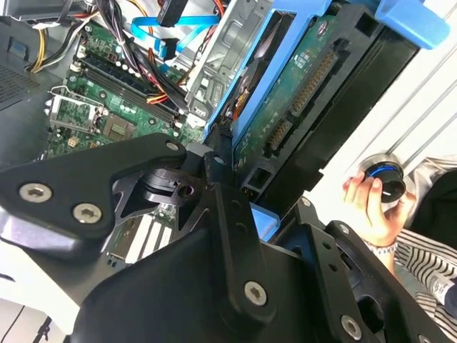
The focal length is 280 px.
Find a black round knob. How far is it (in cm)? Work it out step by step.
Location: (389, 171)
Opposite edges: (377, 163), (400, 197)
Span in the image = sqrt((400 - 377)**2 + (197 - 163)**2) = 41 px
Actual span ~ 6.1 cm
Distance from the camera = focal length * actual span / span in the image = 280 * 6.1 / 41 = 41.7 cm
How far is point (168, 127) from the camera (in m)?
0.414
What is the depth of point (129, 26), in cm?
35.5
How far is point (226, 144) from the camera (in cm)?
14.2
